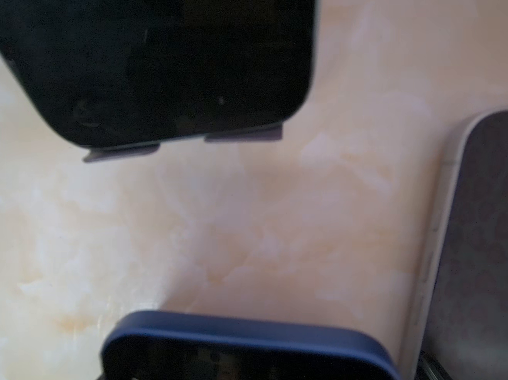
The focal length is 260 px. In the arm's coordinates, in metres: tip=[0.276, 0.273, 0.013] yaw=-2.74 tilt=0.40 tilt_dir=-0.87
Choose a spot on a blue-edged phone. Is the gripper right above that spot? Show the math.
Blue-edged phone: pixel (203, 378)
Where the gripper would land: (237, 348)
Offset right in the picture: about -0.006 m
Offset up in the picture: about 0.010 m (measured parallel to the ground, though from here the point appears below the landing spot)
Picture right, in the arm's axes = (cos(yaw), sin(yaw)) = (cos(-2.74), sin(-2.74)) = (-0.920, -0.391)
Picture up, in the arm's axes = (-sin(yaw), cos(yaw)) = (0.391, -0.920)
Move = offset right * picture right + offset up * picture up = -0.006 * (-0.920, -0.391) + 0.010 * (0.391, -0.920) = (0.009, -0.007) m
New position = tip + move = (0.276, 0.273) + (0.009, -0.007) = (0.285, 0.266) m
Length of the move = sqrt(0.009^2 + (-0.007)^2) = 0.011 m
Lined up (within 0.02 m)? 0.011 < 0.02, so yes
